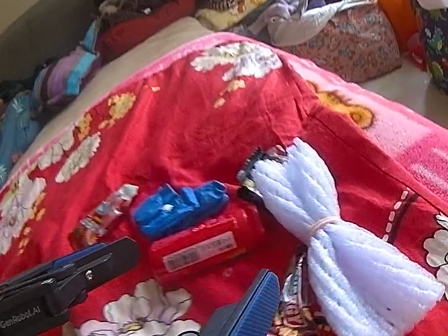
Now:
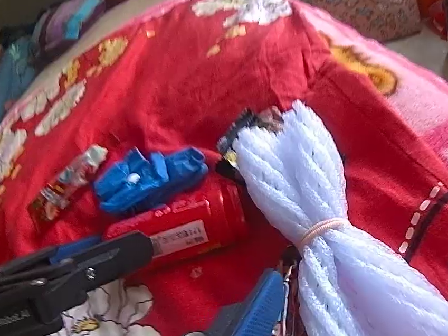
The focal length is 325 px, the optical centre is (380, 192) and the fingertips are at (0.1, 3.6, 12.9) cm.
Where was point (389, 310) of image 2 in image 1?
[373, 272]
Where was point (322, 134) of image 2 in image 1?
[317, 161]
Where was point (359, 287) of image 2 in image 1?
[351, 260]
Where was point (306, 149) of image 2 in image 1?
[307, 171]
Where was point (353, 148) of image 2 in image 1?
[341, 171]
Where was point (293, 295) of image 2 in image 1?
[304, 273]
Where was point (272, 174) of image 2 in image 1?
[283, 190]
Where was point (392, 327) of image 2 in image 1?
[378, 286]
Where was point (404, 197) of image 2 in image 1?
[382, 201]
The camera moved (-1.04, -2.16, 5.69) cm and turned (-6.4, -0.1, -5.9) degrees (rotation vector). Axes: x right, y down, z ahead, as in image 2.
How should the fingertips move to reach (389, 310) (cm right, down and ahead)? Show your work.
In image 1: (373, 272)
Lens distortion: small
With the camera's turn undone = (373, 272) rotated by (6.4, 0.1, 5.9) degrees = (368, 233)
Disparity in y = 233 - 310 = -77 px
Pixels from centre = 233 - 192 = 41 px
Depth = (focal length · move down - pixels from centre · move ahead) / disparity = (325 · (-2.16) - 41 · 5.69) / (-77) = (-702 - 233.29) / (-77) = -935.29 / (-77) = 12.1 cm
Right of the camera ≈ 0.3 cm
Down from the camera ≈ 4.6 cm
Offset = (right, down, depth) - fingertips = (0.3, 4.6, 12.1) - (0.1, 3.6, 12.9) = (0.2, 1.0, -0.8) cm
Between the fingers? yes
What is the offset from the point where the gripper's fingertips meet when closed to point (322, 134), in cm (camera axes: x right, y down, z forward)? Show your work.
In image 1: (317, 161)
Lens distortion: small
With the camera's turn undone = (317, 161) rotated by (6.4, 0.1, 5.9) degrees = (322, 117)
Disparity in y = 117 - 134 = -17 px
Pixels from centre = 117 - 192 = -75 px
Depth = (focal length · move down - pixels from centre · move ahead) / disparity = (325 · (-2.16) - (-75) · 5.69) / (-17) = (-702 - (-426.75)) / (-17) = -275.25 / (-17) = 16.2 cm
Right of the camera = (x - centre x) · depth / focal length = (322 - 380) · 16.2 / 325 = -2.9 cm
Down from the camera = (y - centre y) · depth / focal length = (134 - 192) · 16.2 / 325 = -2.9 cm
Offset = (right, down, depth) - fingertips = (-2.9, -2.9, 16.2) - (0.1, 3.6, 12.9) = (-3.0, -6.5, 3.3) cm
Between the fingers? no
